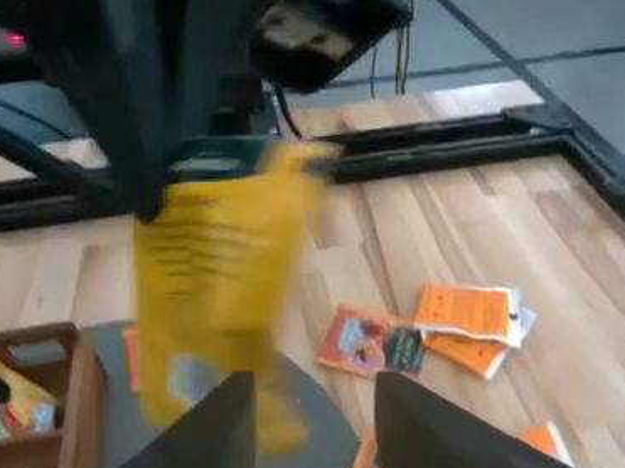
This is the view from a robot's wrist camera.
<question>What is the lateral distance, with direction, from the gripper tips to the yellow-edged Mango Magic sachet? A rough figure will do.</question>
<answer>2 centimetres left</answer>
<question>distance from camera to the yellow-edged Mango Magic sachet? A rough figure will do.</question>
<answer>approximately 12 centimetres</answer>
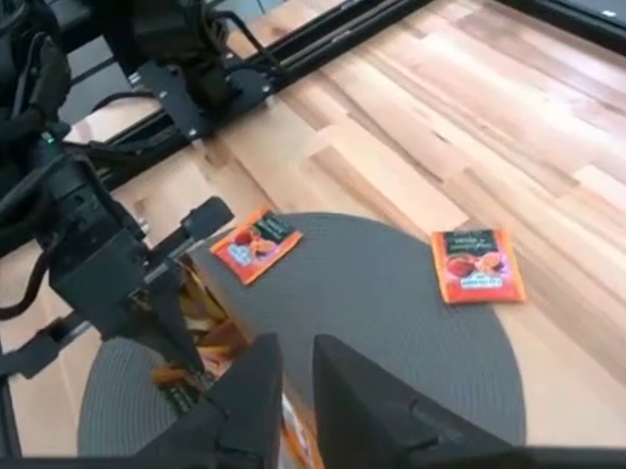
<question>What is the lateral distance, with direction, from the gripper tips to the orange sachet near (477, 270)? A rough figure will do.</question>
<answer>18 centimetres right</answer>
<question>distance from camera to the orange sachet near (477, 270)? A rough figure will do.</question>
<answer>approximately 42 centimetres</answer>
